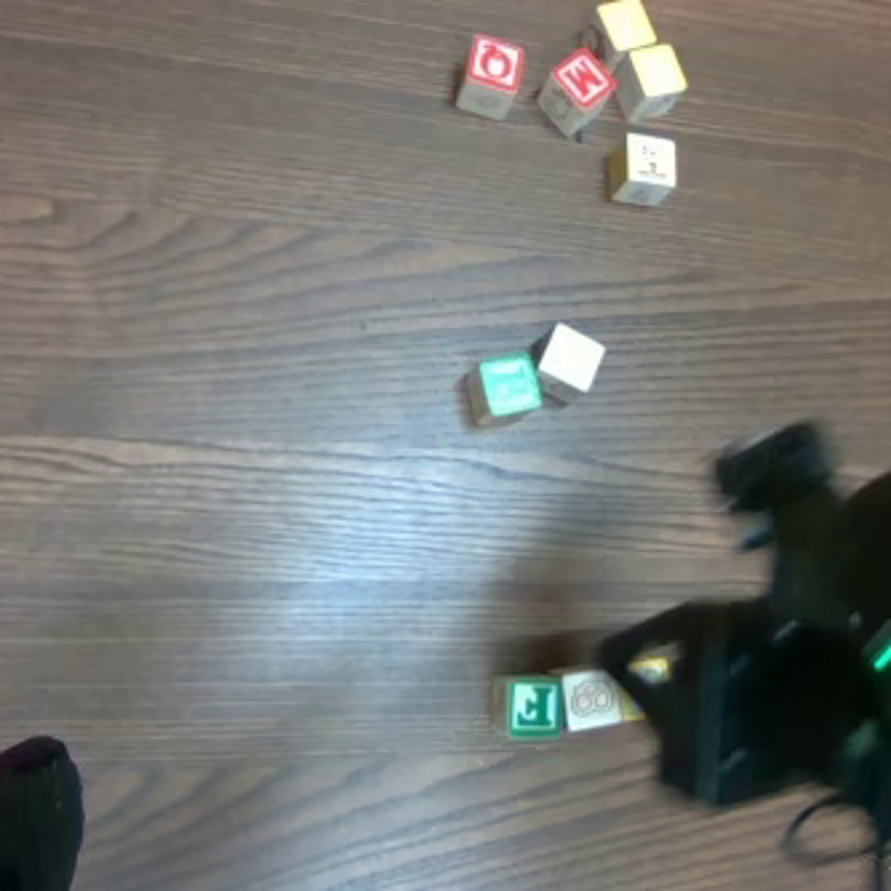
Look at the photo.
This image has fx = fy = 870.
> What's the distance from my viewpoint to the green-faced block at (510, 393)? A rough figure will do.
~46 cm
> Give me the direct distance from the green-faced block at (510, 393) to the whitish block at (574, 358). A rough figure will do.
~4 cm
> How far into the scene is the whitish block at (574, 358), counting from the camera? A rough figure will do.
~48 cm
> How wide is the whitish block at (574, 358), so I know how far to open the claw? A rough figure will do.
~4 cm
